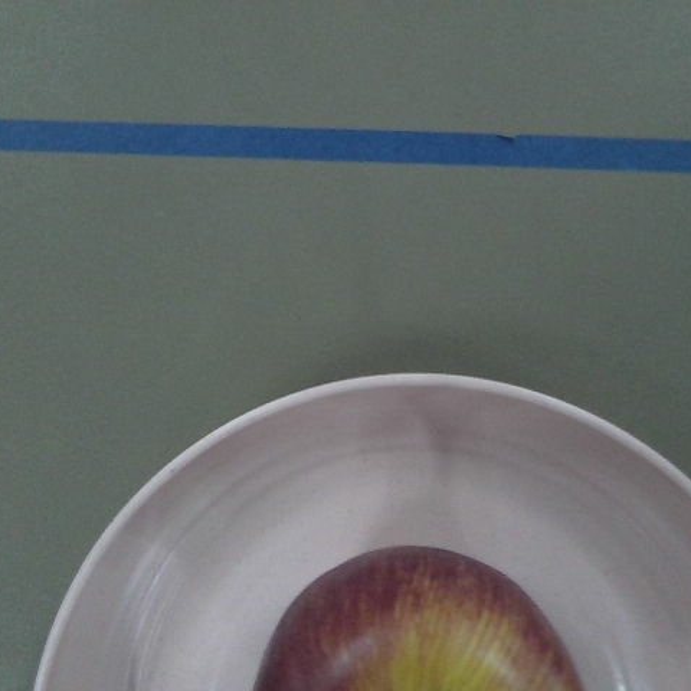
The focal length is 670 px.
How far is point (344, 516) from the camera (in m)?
0.19
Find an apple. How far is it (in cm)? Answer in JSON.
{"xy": [402, 618], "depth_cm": 13.1}
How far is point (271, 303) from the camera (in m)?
0.20
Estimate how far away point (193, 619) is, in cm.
19.1
